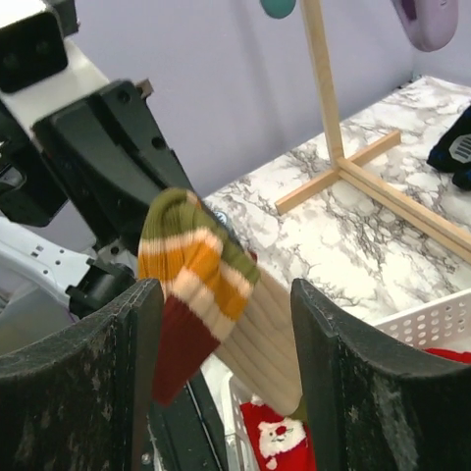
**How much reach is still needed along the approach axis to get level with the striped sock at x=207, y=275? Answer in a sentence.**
The axial distance from the jaws to the striped sock at x=207, y=275 is 1.9cm.

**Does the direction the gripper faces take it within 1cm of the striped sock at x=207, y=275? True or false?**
false

